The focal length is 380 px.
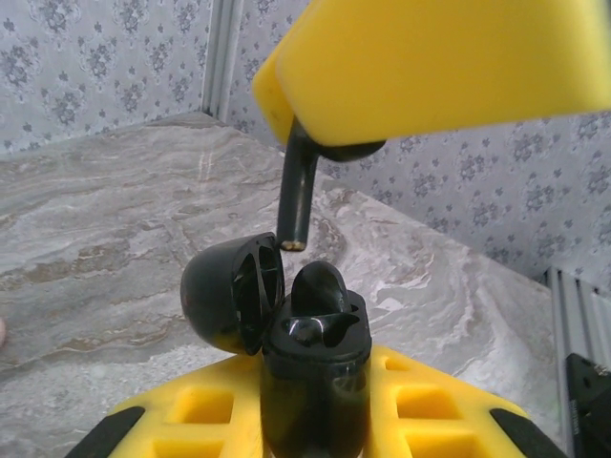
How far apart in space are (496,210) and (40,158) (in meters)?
0.700

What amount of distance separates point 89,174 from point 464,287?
531 mm

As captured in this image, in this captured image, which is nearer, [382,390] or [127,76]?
[382,390]

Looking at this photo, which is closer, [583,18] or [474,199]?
[583,18]

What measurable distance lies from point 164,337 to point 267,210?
0.251 m

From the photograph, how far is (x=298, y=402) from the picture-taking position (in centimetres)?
6.1

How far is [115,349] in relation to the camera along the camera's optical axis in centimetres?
31.2

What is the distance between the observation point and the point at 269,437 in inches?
2.55

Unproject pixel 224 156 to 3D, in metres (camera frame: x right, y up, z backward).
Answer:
(-0.144, 0.122, -0.631)

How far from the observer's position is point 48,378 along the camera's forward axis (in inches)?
11.02

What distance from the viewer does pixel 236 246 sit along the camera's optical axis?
0.072 m

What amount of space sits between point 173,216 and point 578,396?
50.8cm

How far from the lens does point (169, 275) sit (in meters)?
0.394

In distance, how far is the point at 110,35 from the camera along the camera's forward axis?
1.833ft

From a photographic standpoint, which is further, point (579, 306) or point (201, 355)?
point (579, 306)

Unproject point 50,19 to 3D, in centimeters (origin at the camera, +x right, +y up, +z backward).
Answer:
(-33.7, 27.2, -48.0)

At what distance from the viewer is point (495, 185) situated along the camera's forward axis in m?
0.630

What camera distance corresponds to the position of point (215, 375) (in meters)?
0.071

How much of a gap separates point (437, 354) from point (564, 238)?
0.368 m

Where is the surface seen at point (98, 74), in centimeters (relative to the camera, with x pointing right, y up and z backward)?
(-32.6, 23.9, -57.2)

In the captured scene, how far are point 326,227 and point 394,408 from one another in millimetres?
484

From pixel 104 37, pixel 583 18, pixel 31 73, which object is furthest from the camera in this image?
pixel 104 37

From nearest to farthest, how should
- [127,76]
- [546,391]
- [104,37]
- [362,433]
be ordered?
[362,433] → [546,391] → [104,37] → [127,76]
